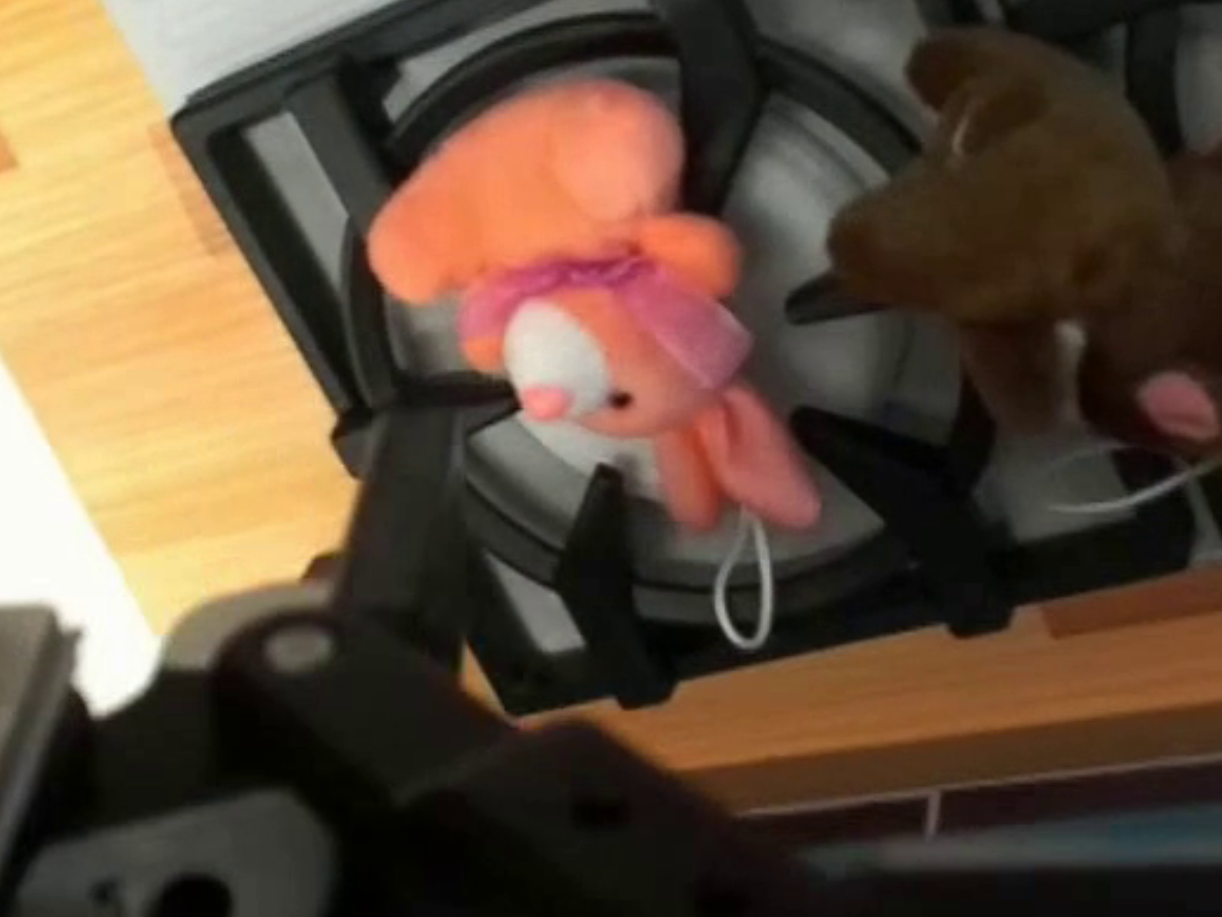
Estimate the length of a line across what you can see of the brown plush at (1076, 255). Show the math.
Actual size ≈ 4.8 cm
Endpoints: (1019, 435), (1126, 101)
Size in the image = √((1126 − 1019)² + (435 − 101)²) = 351 px
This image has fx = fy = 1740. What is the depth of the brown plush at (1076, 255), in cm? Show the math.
Distance = focal length × actual size / size in the image = 1740 × 4.8 / 351 = 23.8 cm
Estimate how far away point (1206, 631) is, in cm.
31.7
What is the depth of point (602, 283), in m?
0.268
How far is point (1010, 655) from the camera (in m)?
0.332
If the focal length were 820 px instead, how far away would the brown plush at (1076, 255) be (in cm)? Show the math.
Distance = focal length × actual size / size in the image = 820 × 4.8 / 351 = 11.2 cm
